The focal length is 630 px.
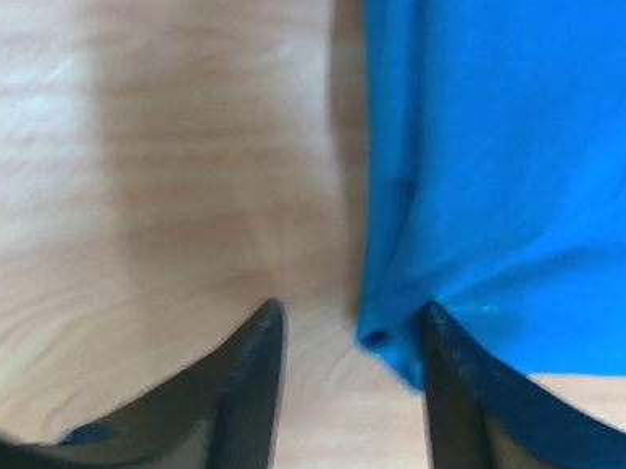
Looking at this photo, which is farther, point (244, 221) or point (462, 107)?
point (244, 221)

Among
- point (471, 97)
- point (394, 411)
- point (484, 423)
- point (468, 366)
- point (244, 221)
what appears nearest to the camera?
point (484, 423)

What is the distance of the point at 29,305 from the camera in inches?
5.52

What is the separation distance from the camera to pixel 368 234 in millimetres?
148

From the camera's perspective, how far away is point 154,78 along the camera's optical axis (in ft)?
0.419

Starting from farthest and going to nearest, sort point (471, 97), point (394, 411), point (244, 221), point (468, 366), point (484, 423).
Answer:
point (394, 411) → point (244, 221) → point (471, 97) → point (468, 366) → point (484, 423)

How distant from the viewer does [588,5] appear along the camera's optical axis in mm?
115

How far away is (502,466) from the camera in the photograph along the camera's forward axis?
6.5 centimetres

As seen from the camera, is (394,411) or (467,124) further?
(394,411)

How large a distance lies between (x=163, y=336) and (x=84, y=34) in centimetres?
6.8

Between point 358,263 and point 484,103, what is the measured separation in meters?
0.050

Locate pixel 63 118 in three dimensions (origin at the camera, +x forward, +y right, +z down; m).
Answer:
(0.127, -0.049, -0.023)

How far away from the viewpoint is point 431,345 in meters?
0.124

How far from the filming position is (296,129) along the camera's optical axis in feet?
0.451

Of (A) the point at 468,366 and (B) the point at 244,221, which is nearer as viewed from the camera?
(A) the point at 468,366

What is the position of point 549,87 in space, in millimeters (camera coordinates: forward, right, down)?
(121, 47, -29)

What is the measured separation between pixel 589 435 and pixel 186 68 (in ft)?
0.325

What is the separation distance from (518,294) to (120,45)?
10.2 centimetres

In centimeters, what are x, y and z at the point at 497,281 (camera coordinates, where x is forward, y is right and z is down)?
(14.4, 4.3, 1.1)

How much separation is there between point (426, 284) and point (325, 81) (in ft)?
0.165

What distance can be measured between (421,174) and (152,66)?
0.059 metres

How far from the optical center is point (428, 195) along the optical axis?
13.0cm

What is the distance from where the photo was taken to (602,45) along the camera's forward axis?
0.119m
